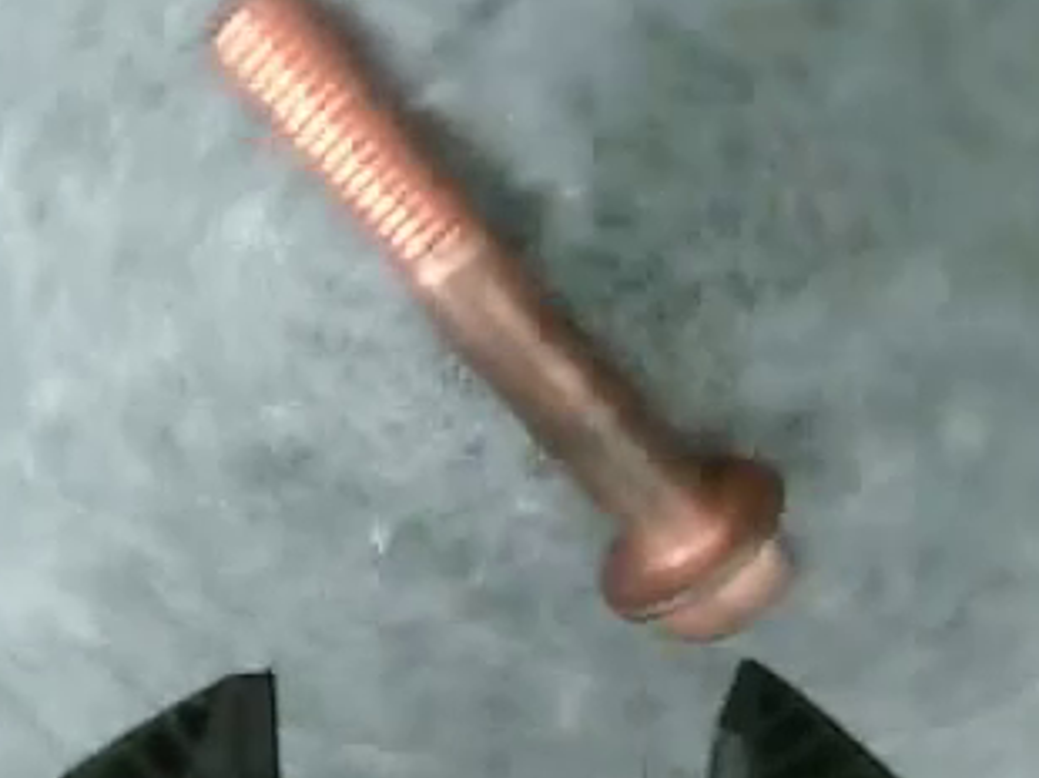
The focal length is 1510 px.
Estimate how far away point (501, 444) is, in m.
0.156
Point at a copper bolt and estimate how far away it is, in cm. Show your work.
Position in the image: (695, 561)
Edge pixels: (212, 34), (760, 610)
Apparent span = sqrt((760 - 212)^2 + (610 - 34)^2) = 795 px
Actual span: about 7.7 cm
Distance from the camera = focal length * actual span / apparent span = 1510 * 7.7 / 795 = 14.6 cm
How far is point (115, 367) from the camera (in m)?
0.155
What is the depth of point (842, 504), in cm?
15.6
